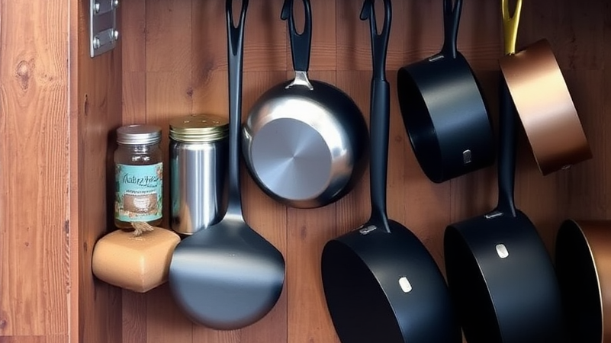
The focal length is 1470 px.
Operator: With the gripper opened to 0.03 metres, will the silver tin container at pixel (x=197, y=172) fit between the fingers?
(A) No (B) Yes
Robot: (A) No
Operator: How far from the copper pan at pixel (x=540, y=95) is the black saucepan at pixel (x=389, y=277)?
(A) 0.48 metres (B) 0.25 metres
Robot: (B) 0.25 metres
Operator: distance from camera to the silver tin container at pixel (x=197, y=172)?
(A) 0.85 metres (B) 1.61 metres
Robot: (B) 1.61 metres
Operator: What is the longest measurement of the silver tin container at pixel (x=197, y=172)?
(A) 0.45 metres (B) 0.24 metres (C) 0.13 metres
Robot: (C) 0.13 metres
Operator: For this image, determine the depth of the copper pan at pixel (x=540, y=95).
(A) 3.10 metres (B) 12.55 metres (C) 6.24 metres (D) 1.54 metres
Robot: (D) 1.54 metres
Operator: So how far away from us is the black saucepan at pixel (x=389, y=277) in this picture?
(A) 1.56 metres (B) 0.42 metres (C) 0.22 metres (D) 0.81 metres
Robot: (A) 1.56 metres
